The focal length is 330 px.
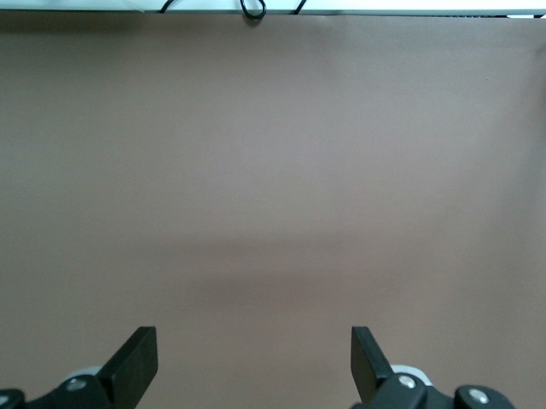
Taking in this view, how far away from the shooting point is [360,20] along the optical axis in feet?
1.869

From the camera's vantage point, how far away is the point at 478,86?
1.896ft

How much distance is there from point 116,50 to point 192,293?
43.9cm

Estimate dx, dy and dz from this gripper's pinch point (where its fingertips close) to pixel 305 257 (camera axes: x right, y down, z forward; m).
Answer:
(0.064, 0.025, 0.421)

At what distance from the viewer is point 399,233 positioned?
588 mm

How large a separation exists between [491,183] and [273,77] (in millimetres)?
432

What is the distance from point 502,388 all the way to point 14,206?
0.934 m

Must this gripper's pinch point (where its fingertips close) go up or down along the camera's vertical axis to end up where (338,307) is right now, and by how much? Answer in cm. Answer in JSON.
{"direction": "down", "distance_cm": 11.5}

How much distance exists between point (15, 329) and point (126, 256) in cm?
23.5

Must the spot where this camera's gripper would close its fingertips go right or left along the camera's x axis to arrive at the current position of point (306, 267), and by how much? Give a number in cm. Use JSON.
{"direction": "right", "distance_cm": 6.5}

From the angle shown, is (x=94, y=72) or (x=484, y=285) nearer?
(x=94, y=72)

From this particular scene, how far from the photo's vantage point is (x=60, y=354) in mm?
583

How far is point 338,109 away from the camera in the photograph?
57.4cm

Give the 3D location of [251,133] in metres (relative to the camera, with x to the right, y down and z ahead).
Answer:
(-0.042, -0.130, 0.572)

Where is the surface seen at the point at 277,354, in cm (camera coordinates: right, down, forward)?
(0.4, 26.5, 59.5)

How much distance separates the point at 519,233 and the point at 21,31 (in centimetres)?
93.5

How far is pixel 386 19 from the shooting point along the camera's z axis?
571 mm

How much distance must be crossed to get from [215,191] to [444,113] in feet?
1.393

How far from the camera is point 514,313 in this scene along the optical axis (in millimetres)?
601

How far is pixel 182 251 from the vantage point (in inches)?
22.84

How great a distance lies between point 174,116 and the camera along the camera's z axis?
1.861 feet

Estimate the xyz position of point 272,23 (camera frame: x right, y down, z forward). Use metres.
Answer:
(-0.005, -0.318, 0.565)

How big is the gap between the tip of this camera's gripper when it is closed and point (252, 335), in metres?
0.461
